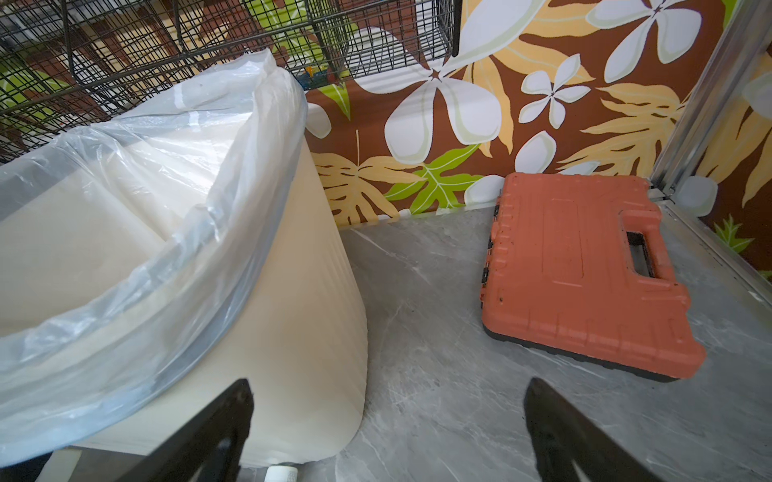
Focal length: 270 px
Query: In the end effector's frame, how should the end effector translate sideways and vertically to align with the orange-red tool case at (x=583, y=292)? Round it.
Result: 9 inches right and 4 inches down
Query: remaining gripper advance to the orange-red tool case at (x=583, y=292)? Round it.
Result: ~7 inches
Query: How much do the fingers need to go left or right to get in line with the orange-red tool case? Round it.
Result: 9 inches right
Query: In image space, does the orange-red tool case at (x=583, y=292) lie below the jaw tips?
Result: no
